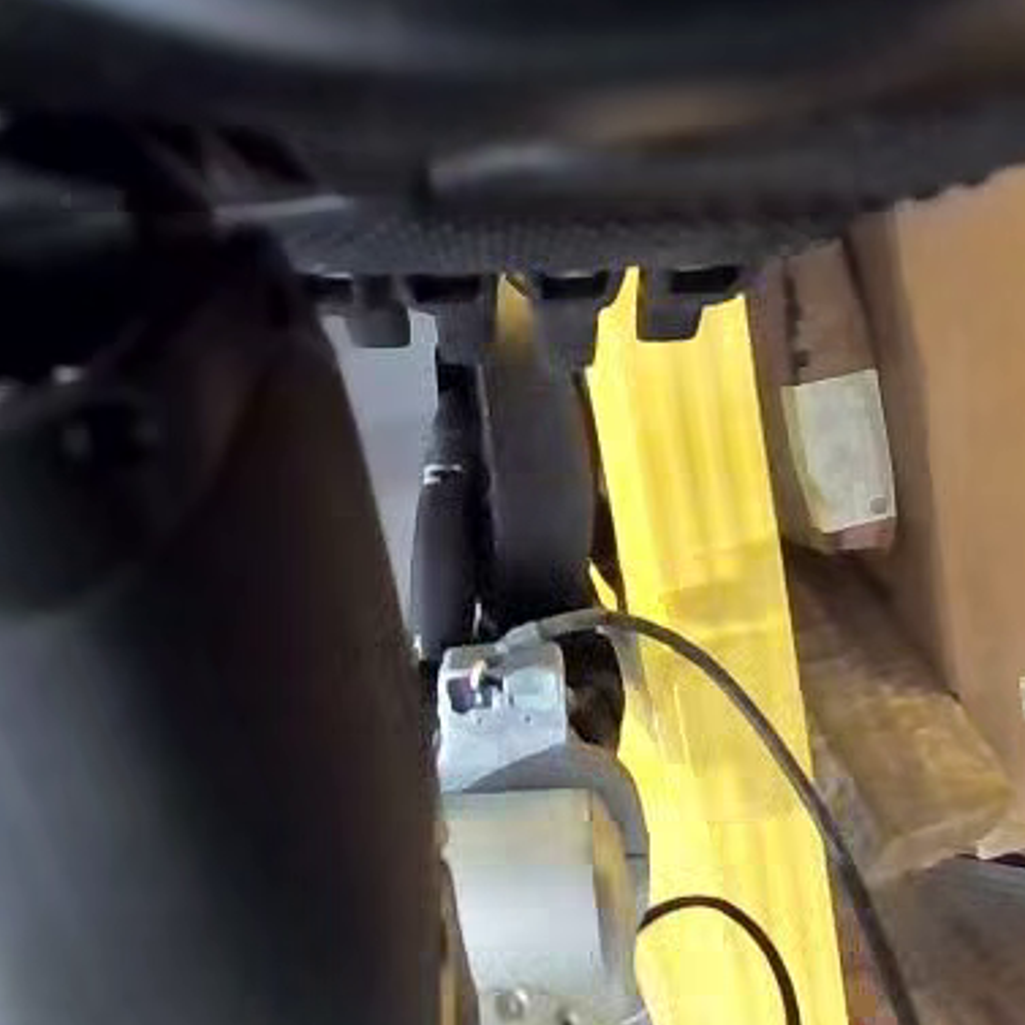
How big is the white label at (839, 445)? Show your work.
Actual span ≈ 8.8 cm
Endpoints: (828, 382), (854, 527)
Span in the image = √((854 - 828)² + (527 - 382)²) = 147 px
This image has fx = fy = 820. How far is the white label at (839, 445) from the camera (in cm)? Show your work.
Distance from the camera = focal length × actual span / span in the image = 820 × 8.8 / 147 = 49.1 cm
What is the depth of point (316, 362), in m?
0.066
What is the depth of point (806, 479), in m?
0.464
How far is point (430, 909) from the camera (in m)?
0.067
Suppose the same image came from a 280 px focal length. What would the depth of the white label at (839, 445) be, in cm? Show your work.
Distance from the camera = focal length × actual span / span in the image = 280 × 8.8 / 147 = 16.8 cm
